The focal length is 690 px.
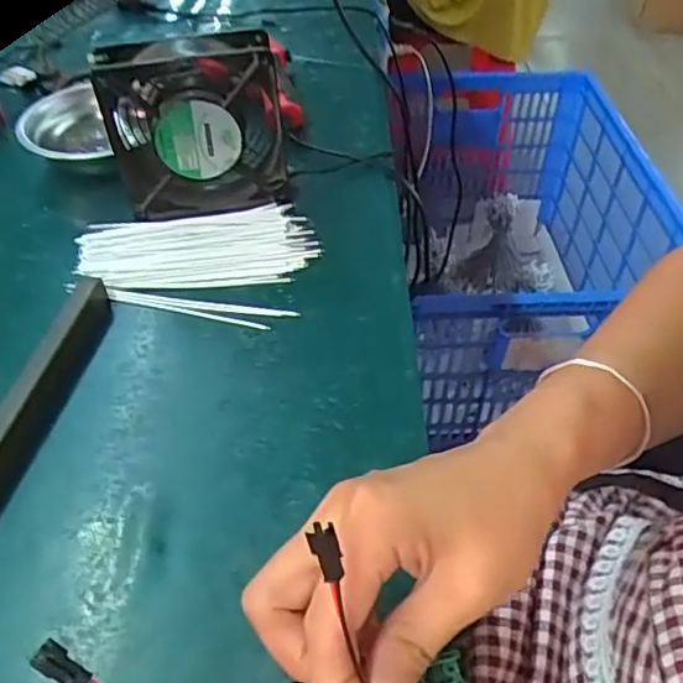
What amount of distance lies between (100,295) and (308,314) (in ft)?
0.465

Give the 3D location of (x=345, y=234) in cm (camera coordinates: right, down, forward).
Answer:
(0.3, -7.8, 50.6)

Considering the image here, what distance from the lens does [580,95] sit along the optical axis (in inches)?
51.31

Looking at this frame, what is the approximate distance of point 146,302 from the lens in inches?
18.28

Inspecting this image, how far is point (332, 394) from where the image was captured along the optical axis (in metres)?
0.404

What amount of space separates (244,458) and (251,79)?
25.9 centimetres

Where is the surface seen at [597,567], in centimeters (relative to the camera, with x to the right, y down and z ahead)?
(14.4, 12.7, 39.1)

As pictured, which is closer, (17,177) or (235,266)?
(235,266)

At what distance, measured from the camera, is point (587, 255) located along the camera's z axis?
1346 mm

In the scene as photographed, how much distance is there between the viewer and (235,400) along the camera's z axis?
405 millimetres

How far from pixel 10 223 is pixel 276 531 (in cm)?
34.5

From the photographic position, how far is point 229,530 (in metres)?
0.344

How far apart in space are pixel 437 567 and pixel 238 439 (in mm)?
174

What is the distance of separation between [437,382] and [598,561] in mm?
620

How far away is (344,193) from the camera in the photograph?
0.542 m

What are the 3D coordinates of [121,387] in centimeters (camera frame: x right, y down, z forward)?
(-13.2, 2.8, 41.7)

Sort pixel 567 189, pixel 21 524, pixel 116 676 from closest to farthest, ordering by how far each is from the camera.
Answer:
pixel 116 676 < pixel 21 524 < pixel 567 189

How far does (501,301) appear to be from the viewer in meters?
0.887

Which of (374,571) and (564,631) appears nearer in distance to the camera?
(374,571)

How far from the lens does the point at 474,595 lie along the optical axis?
0.238 meters

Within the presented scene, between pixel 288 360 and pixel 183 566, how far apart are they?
13.9 cm

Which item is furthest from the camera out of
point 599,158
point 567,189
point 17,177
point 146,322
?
point 567,189

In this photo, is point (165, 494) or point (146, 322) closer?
point (165, 494)
